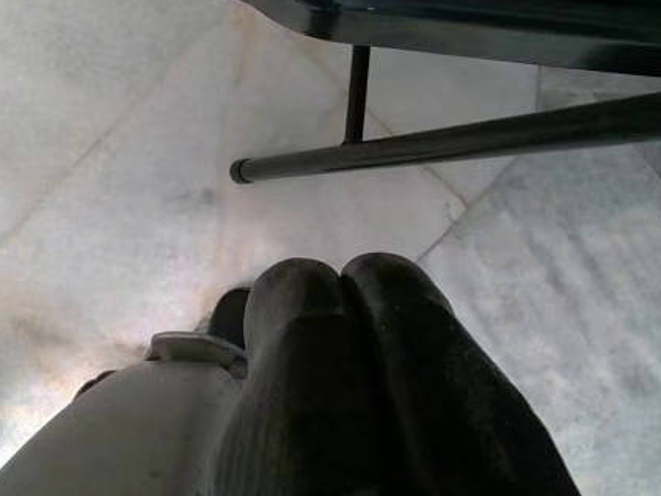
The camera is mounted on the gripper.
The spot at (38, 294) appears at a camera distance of 59.8cm.
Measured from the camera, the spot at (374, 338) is 7.3cm away.
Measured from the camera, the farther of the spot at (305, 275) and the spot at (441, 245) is the spot at (441, 245).
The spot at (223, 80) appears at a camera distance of 60.9cm.
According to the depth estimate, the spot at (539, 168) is 65.3cm from the camera.
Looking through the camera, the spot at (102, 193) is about 60.3cm away.
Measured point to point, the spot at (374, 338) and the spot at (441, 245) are 58.2cm apart.
